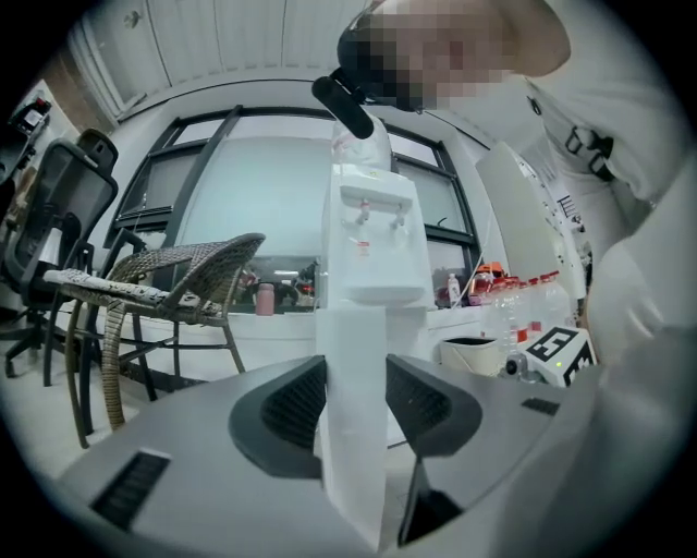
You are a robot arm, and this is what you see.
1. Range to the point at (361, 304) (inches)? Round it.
15 inches
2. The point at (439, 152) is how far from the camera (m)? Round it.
1.78 metres
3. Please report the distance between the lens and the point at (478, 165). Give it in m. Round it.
1.28 metres
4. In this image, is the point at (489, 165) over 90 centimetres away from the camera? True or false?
true
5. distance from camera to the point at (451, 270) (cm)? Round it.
141 centimetres
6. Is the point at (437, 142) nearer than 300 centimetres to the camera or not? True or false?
true
